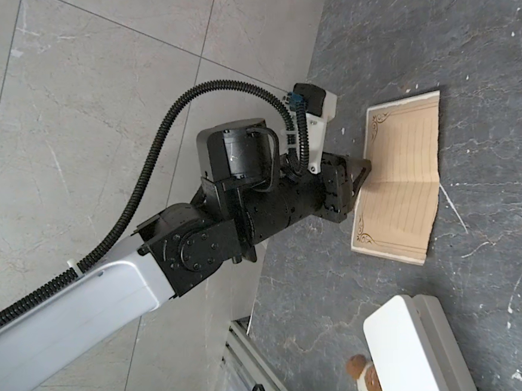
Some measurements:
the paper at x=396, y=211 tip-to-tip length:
190 millimeters
